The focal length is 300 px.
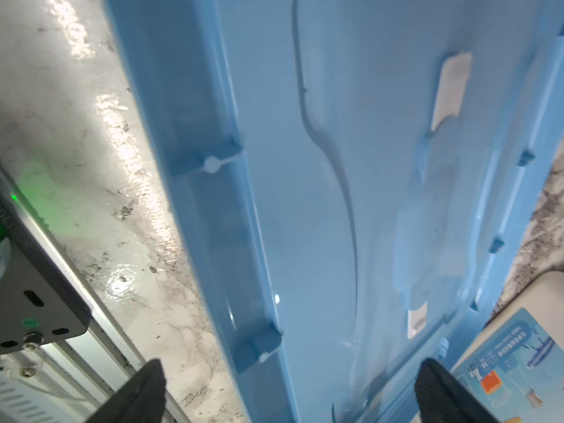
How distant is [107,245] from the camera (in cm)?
19.9

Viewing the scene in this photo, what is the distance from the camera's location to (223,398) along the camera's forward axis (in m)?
0.342

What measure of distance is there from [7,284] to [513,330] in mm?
471

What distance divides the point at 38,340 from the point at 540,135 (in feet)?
1.213

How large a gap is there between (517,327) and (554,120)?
24.8 centimetres

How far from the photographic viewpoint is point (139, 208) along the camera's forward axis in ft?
0.617

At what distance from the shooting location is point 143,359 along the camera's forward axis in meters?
0.275

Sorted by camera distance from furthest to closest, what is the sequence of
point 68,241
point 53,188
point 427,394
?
point 68,241
point 53,188
point 427,394

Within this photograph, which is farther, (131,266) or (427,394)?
(131,266)

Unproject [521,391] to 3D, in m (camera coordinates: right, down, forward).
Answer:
(0.257, 0.179, 0.315)

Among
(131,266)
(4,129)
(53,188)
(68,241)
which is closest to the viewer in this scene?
(4,129)

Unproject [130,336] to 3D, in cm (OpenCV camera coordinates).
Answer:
(-12.6, 9.7, 25.3)

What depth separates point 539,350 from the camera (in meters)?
0.308

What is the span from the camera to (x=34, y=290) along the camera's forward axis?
0.679 feet

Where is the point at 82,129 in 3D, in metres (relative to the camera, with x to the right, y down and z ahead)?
(-0.103, -0.040, 0.156)

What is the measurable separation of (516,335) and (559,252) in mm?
98

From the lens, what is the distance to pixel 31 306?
213mm

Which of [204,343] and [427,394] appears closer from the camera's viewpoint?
[427,394]

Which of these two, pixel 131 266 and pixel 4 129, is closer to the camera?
pixel 4 129

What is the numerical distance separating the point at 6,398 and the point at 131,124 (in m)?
0.269

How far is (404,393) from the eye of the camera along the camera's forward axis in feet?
0.269

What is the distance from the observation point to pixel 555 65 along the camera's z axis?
0.174 m

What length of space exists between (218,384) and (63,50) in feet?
1.005
